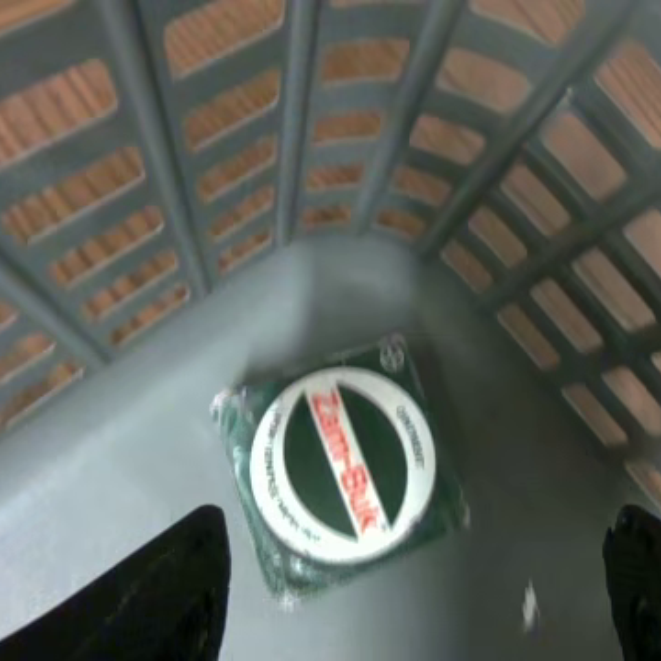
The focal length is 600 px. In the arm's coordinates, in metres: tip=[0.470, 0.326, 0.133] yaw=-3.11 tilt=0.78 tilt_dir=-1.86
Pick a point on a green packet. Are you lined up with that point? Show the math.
Green packet: pixel (349, 492)
Where the gripper would land, going straight down: (326, 522)
Offset right in the image ≈ 0.006 m
Offset up in the image ≈ 0.008 m
Image right, in the arm's axes = (cos(yaw), sin(yaw)) = (cos(-3.11), sin(-3.11)) = (-1.000, -0.032)
Image up, in the arm's axes = (-sin(yaw), cos(yaw)) = (0.032, -1.000)
Move = offset right * image right + offset up * image up = 0.006 * (-1.000, -0.032) + 0.008 * (0.032, -1.000) = (-0.006, -0.008) m
Target = tip + move = (0.470, 0.326) + (-0.006, -0.008) = (0.464, 0.318) m
Length of the move = sqrt((-0.006)^2 + (-0.008)^2) = 0.010 m
Lined up (within 0.02 m)? 0.010 < 0.02, so yes
